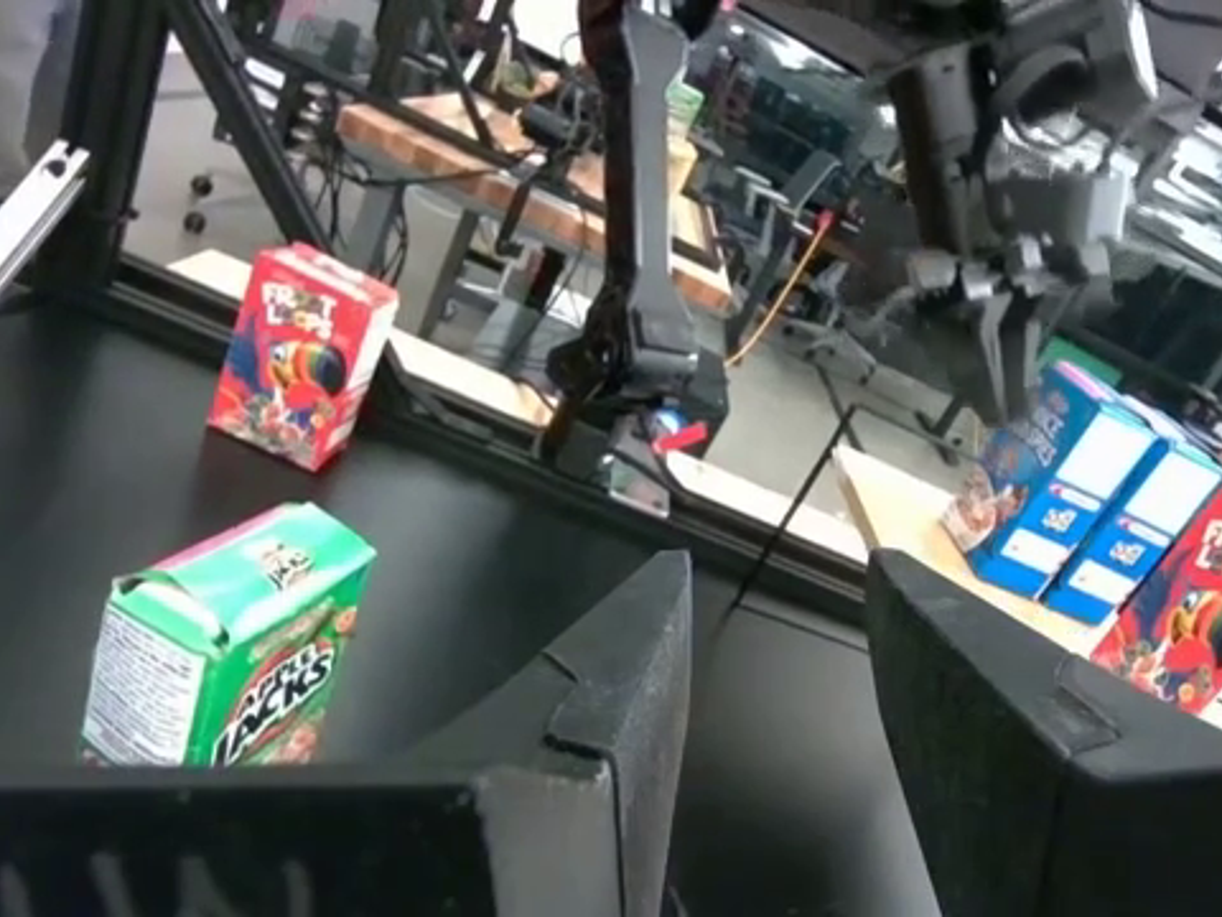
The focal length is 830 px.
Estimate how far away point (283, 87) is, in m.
1.561
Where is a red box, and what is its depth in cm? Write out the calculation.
Location: (319, 309)
Opposite edges: (264, 447), (336, 261)
Size in pixels = √((336 − 264)² + (447 − 261)²) = 199 px
Real size ≈ 12.4 cm
Depth = focal length × real size / size in pixels = 830 × 12.4 / 199 = 51.7 cm
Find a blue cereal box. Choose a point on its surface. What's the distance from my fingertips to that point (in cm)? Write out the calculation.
Where the fingertips would meet: at (798, 592), depth ≈ 10.9 cm
Blue cereal box: at (1060, 459), depth ≈ 45.5 cm
Ahead = object depth − fingertip depth = 45.5 − 10.9 = 34.6 cm
Right of the fingertips ≈ 17.8 cm
Down from the fingertips ≈ -1.4 cm
Straight-line distance = √(ahead² + right² + down²) = √(34.6² + 17.8² + (-1.4)²) = 38.9 cm
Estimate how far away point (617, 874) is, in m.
0.063
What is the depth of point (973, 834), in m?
0.074
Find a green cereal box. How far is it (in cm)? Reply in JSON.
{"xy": [227, 625], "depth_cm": 23.6}
